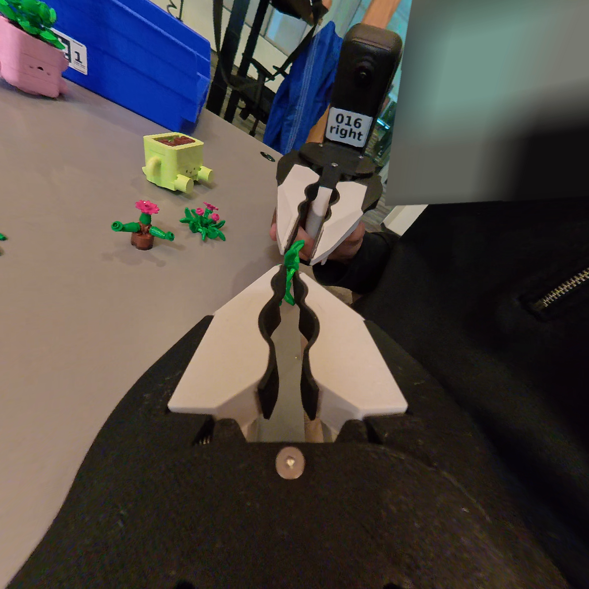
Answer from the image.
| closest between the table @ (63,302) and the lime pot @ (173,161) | the table |
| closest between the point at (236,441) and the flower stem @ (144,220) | the point at (236,441) |
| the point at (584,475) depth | 12.7 centimetres |
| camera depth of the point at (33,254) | 15.6 centimetres |
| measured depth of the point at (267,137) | 180.5 centimetres |
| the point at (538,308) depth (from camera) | 17.3 centimetres |
